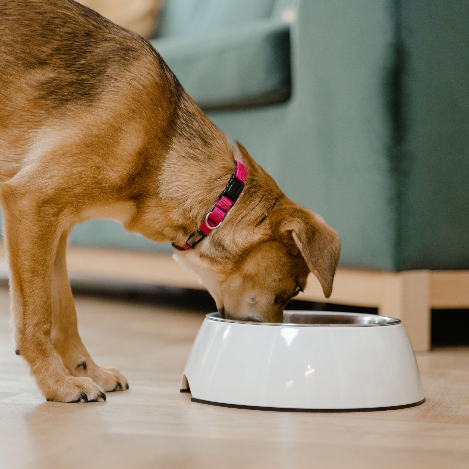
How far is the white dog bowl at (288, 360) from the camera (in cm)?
126.4
